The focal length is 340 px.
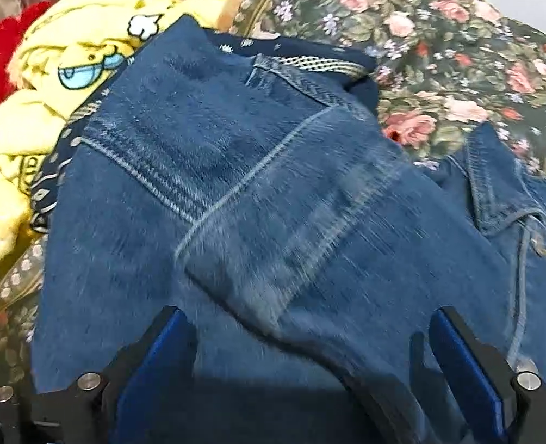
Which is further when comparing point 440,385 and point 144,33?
point 144,33

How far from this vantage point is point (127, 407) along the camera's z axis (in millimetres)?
65

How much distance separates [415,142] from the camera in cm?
30.4

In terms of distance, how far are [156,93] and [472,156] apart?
8.83 inches

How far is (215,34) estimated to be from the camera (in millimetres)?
230

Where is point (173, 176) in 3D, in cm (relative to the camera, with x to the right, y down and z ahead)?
(-3.7, -1.7, 12.1)

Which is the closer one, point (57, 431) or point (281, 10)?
point (57, 431)

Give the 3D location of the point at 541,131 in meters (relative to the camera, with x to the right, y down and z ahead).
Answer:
(0.280, -0.098, 0.261)

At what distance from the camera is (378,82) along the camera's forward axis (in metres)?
0.36

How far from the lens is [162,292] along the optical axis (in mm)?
112

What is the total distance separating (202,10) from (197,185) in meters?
0.36

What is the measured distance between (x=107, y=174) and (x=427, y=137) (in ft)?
0.96

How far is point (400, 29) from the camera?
0.36 m

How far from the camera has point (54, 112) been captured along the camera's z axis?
0.28 metres

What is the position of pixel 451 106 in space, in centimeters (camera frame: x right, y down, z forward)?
(19.3, -12.9, 31.6)

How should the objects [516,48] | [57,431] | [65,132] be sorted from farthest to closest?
[516,48]
[65,132]
[57,431]

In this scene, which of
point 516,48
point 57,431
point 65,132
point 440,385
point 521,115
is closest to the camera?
point 57,431

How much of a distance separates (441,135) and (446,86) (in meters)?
0.11

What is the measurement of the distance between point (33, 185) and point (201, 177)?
13.9 centimetres

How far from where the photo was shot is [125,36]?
30.3 cm

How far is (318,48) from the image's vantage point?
0.22m

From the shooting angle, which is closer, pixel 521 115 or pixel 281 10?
pixel 521 115

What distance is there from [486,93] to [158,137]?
382 mm
